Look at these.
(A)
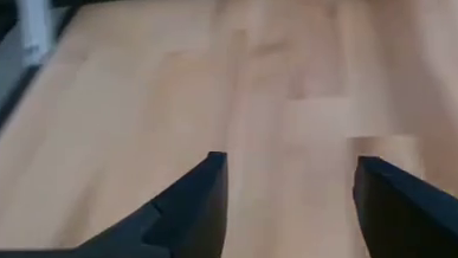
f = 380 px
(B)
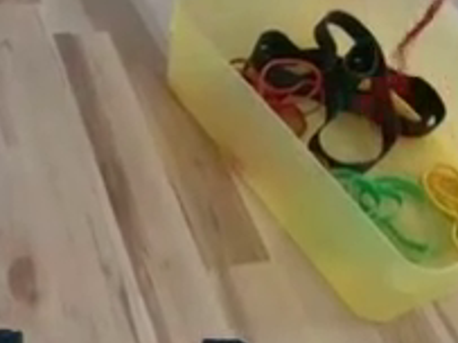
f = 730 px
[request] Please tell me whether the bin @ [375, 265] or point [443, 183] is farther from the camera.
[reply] point [443, 183]
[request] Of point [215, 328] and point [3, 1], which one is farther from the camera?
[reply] point [3, 1]
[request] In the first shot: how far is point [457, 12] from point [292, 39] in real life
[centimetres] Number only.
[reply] 14.9
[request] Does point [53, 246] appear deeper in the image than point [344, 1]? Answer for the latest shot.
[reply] no
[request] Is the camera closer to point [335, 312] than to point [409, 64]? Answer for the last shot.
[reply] yes
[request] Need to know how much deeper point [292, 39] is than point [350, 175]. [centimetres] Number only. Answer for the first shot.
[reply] 9.8
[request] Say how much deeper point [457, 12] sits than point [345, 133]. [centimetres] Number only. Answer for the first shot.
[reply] 4.5
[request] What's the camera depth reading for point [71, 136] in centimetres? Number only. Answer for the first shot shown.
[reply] 34.7
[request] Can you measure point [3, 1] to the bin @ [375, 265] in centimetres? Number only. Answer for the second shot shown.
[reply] 35.0
